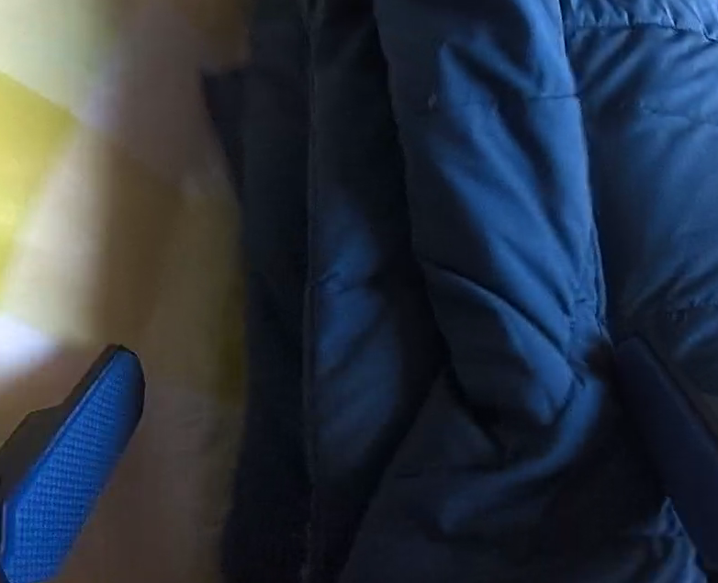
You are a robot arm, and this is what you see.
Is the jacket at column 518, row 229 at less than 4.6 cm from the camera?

no

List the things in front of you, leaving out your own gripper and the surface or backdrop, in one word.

Jacket

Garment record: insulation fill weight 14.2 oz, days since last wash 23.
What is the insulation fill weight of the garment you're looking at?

Its insulation fill weight is 14.2 oz.

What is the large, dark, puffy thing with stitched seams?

It looks like a padded jacket.

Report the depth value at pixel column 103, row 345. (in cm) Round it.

12 cm

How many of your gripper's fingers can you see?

I can see two of my gripper's fingers.

